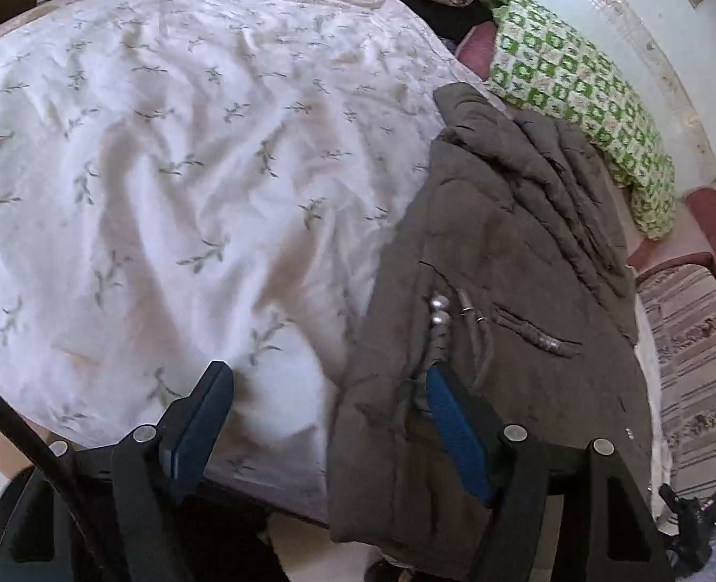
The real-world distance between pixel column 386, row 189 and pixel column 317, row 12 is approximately 40.6 cm.
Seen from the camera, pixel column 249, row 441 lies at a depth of 10.3 cm.
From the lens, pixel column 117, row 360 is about 9.1 cm away.
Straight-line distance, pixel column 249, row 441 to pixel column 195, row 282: 6.4 cm.
